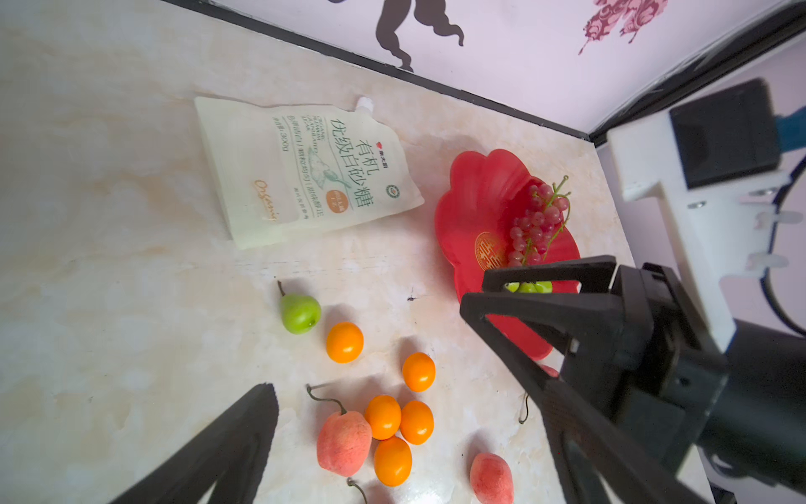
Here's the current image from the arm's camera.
The white pouch is positioned to the gripper's left.
From the hand's current position, the red scalloped fruit bowl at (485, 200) is to the right.
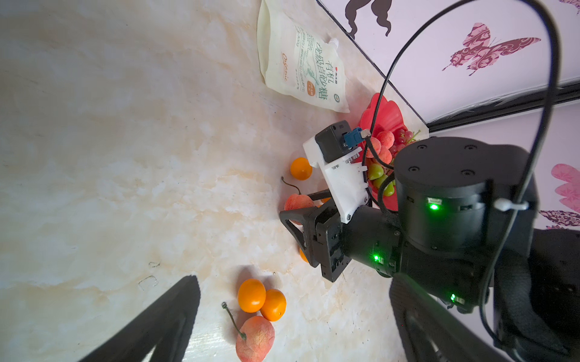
The white pouch is positioned to the gripper's right.
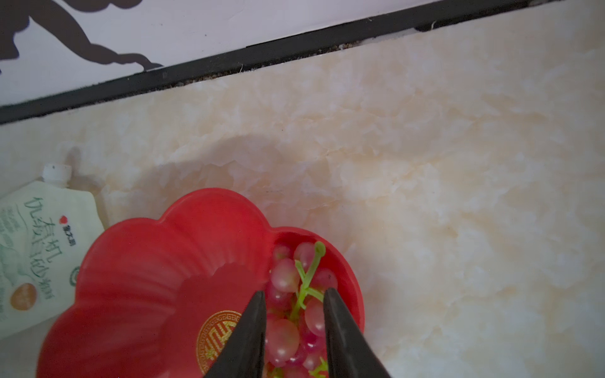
The fruit bowl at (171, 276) is positioned to the gripper's left.
